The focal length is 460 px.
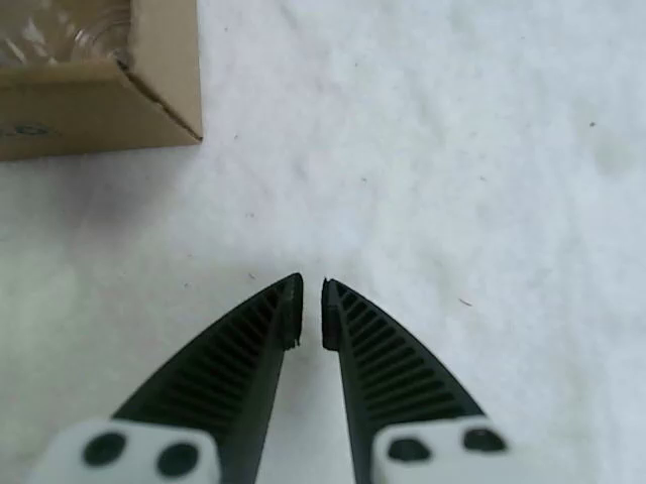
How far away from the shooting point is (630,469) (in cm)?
14.9

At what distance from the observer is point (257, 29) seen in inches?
6.78

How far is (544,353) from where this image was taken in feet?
0.51

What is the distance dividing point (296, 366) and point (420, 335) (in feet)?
0.14

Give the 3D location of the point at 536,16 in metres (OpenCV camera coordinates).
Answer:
(0.080, -0.080, 0.167)

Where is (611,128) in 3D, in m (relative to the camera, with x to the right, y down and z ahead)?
(0.103, -0.038, 0.161)

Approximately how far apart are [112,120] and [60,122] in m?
0.01

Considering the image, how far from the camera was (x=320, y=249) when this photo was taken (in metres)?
0.16

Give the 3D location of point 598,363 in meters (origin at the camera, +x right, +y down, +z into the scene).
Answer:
(0.094, 0.042, 0.153)

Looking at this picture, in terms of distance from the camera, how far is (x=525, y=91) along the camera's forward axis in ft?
0.54

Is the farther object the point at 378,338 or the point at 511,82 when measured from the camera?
the point at 511,82

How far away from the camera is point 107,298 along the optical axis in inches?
6.43

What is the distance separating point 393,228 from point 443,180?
2.5 centimetres

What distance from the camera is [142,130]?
0.14 metres

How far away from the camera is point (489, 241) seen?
159 mm

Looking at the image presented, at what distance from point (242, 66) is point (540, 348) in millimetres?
145

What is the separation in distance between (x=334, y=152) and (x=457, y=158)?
0.143 ft

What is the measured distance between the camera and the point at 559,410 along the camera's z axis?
0.499 ft

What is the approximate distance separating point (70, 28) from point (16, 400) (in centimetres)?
13.0

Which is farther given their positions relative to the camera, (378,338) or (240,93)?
(240,93)
